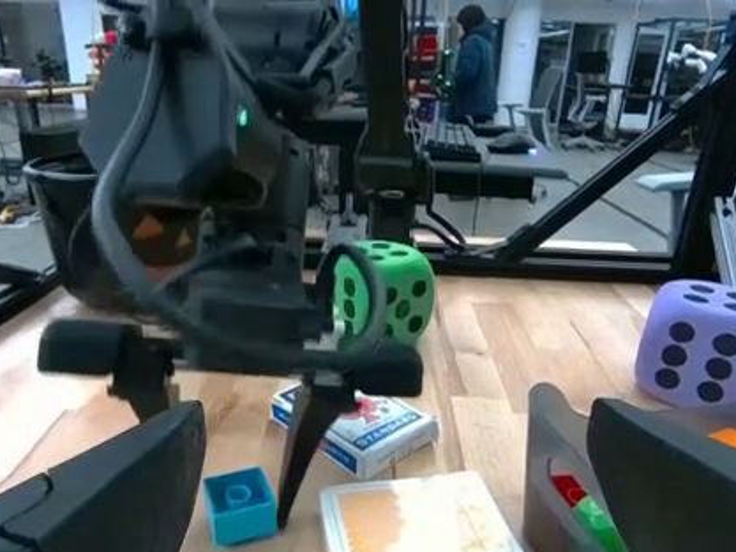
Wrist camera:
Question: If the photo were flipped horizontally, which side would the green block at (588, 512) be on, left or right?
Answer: left

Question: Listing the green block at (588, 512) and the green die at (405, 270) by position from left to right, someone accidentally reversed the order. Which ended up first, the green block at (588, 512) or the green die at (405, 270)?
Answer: the green block

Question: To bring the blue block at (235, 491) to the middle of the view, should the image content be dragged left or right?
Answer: right

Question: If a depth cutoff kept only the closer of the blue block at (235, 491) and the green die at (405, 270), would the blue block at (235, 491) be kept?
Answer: yes

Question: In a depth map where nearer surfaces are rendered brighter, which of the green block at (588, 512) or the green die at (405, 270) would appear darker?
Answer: the green die

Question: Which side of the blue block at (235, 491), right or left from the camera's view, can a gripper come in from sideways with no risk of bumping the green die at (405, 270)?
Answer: left

